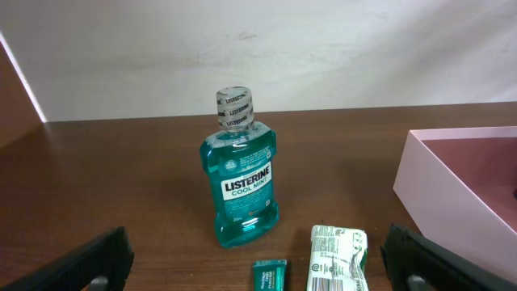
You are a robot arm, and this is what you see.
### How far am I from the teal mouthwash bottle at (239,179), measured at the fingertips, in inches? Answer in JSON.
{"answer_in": 6.2}

